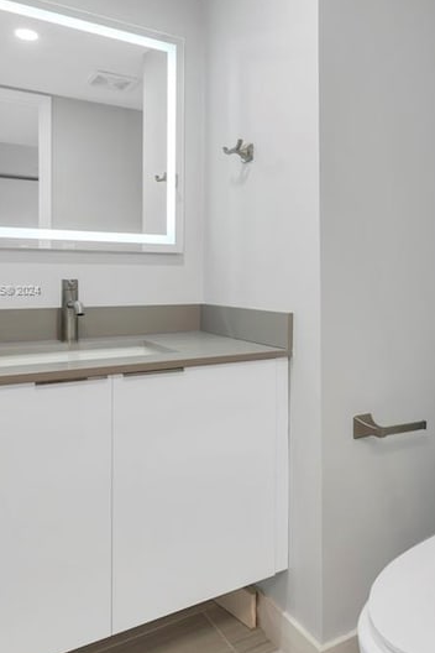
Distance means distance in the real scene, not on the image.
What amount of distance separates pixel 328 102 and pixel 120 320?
3.47ft

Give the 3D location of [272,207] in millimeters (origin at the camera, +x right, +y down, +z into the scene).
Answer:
(179, -380, 1735)

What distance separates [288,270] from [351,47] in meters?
0.67

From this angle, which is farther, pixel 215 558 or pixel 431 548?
pixel 215 558

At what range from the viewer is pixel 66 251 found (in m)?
2.00

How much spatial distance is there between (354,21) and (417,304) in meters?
0.88

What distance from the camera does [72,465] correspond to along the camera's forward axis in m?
1.45

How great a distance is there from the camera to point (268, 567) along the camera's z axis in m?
1.73

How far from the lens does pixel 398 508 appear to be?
5.70 feet

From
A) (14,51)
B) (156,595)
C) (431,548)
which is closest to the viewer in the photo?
(431,548)

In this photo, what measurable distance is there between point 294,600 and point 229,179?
1397 mm

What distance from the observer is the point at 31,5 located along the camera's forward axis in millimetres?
1866

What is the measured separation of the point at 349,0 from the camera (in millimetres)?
1523

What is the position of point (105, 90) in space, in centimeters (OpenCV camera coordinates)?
(-41, -87, 206)

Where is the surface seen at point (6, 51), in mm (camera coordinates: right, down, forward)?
(-694, -920, 1884)

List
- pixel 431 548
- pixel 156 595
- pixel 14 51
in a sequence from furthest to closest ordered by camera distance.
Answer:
pixel 14 51, pixel 156 595, pixel 431 548

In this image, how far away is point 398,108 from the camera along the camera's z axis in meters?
1.65

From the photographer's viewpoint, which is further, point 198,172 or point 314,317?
point 198,172

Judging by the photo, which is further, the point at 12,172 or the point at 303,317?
the point at 12,172

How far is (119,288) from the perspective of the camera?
2086 mm

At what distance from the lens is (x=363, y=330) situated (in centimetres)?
162

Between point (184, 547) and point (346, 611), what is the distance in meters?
0.51

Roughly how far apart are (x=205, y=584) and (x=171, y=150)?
4.91ft
